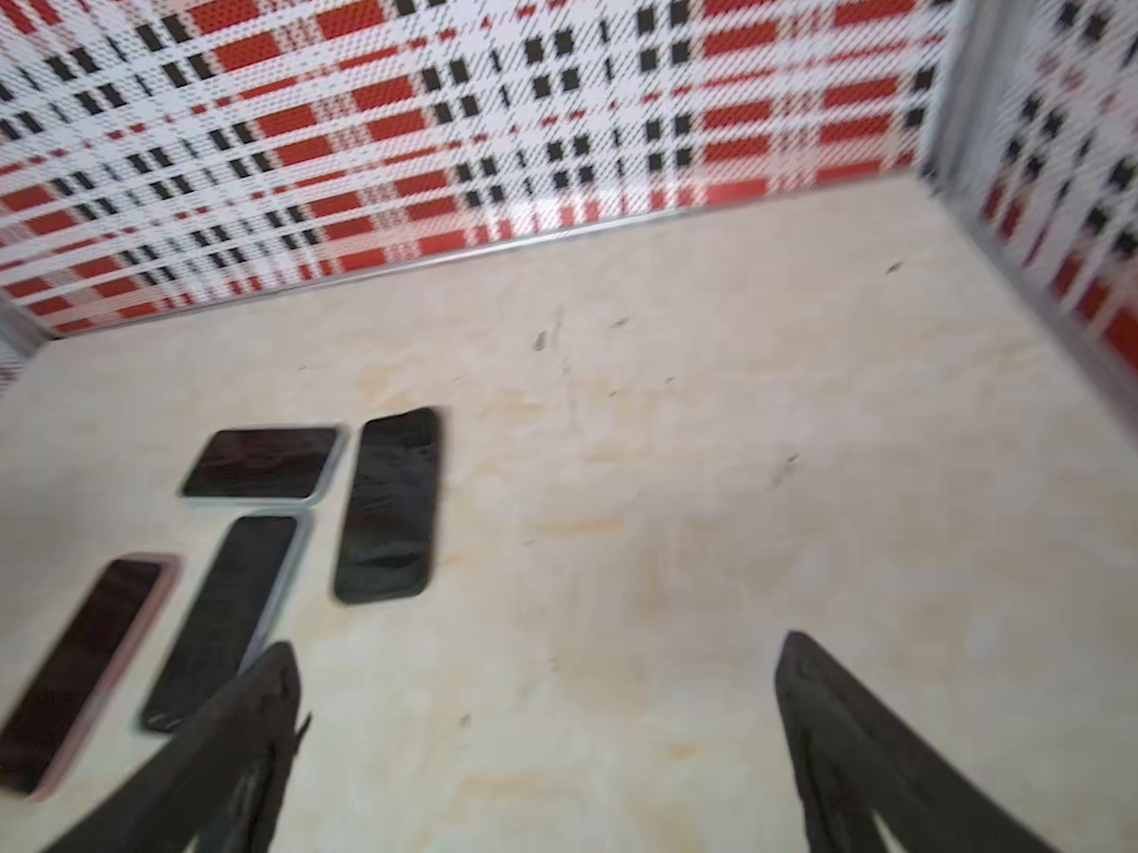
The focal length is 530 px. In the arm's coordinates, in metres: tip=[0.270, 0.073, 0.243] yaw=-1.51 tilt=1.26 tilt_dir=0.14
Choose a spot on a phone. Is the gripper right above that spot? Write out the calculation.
Phone: pixel (383, 565)
Where the gripper would land: (649, 834)
Offset right in the image: about -0.161 m
Offset up in the image: about 0.145 m
Image right, in the arm's axes = (cos(yaw), sin(yaw)) = (cos(-1.51), sin(-1.51)) = (0.061, -0.998)
Image up, in the arm's axes = (-sin(yaw), cos(yaw)) = (0.998, 0.061)
Move = offset right * image right + offset up * image up = -0.161 * (0.061, -0.998) + 0.145 * (0.998, 0.061) = (0.135, 0.170) m
Target = tip + move = (0.270, 0.073) + (0.135, 0.170) = (0.405, 0.243) m
Length of the move = sqrt(0.135^2 + 0.170^2) = 0.217 m
Lined up (within 0.02 m)? 0.217 >= 0.02, so no
